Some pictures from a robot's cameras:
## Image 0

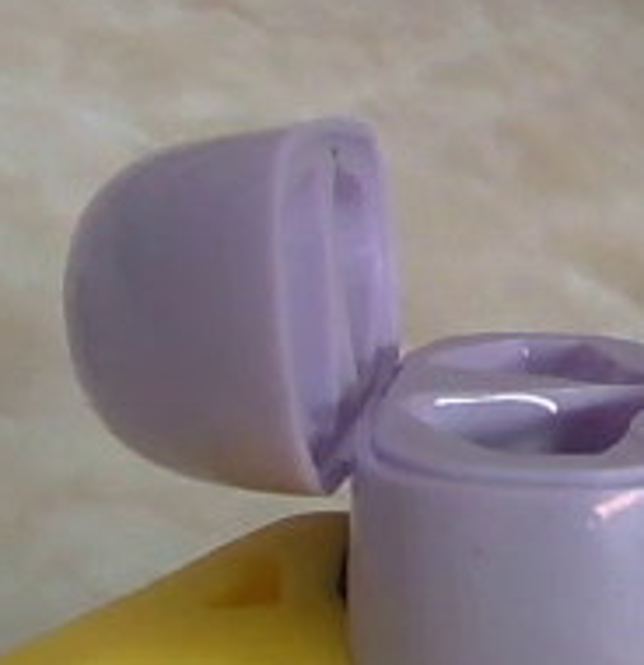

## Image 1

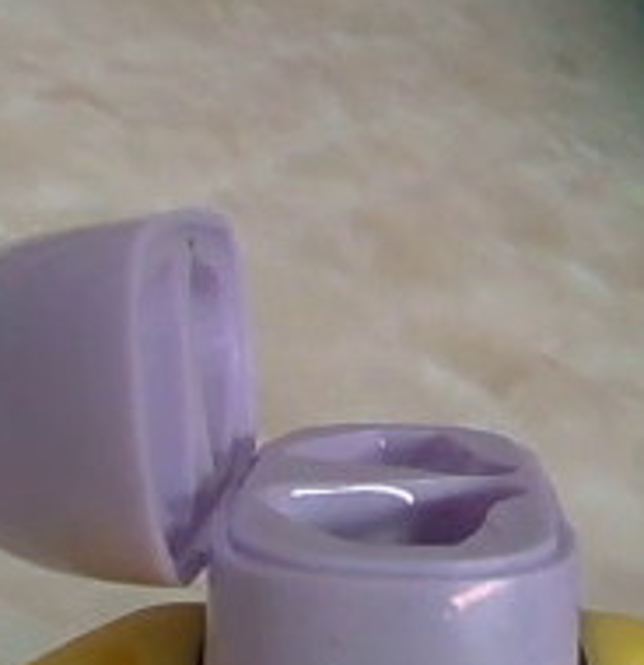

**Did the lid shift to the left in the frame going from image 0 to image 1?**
yes

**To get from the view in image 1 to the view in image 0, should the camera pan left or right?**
left

